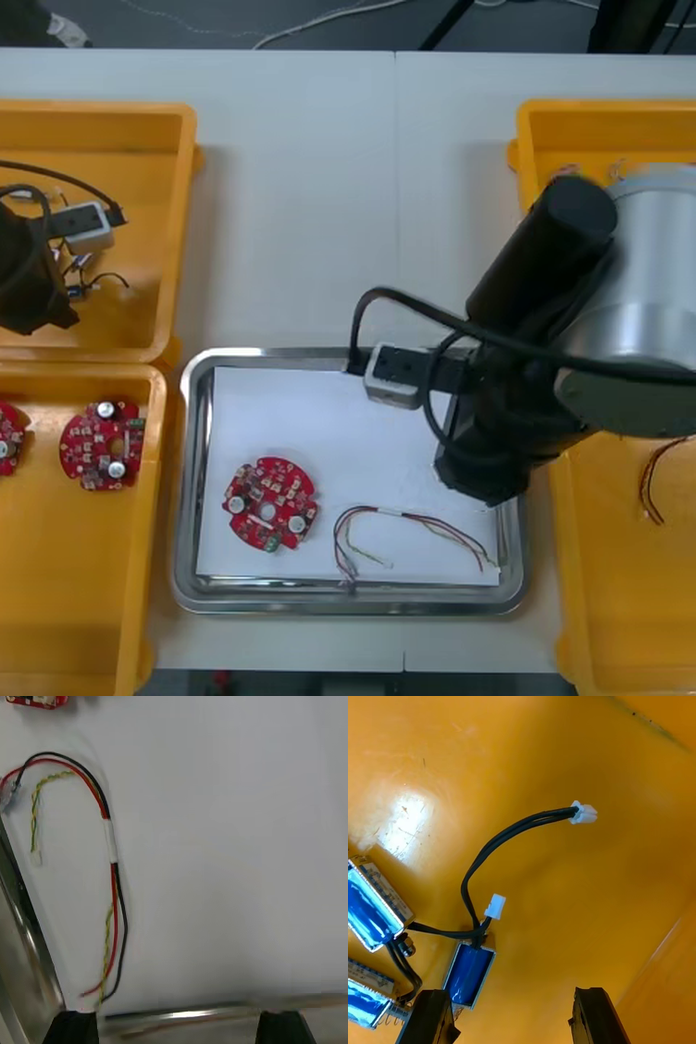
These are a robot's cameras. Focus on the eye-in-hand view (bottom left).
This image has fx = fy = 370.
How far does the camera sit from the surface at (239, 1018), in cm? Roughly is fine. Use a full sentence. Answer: The surface at (239, 1018) sits 21 cm from the camera.
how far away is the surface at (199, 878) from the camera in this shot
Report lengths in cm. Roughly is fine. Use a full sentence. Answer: The surface at (199, 878) has a depth from the camera of 20 cm.
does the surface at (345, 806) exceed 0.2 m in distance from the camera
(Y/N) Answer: N
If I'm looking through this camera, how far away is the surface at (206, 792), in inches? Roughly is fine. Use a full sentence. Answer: The distance from the camera to the surface at (206, 792) is 7 in.
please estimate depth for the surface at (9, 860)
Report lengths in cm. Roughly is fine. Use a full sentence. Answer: The camera sees the surface at (9, 860) at a depth of 22 cm.
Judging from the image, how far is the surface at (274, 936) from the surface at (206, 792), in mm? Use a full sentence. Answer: From the surface at (274, 936) to the surface at (206, 792) it is 84 mm.
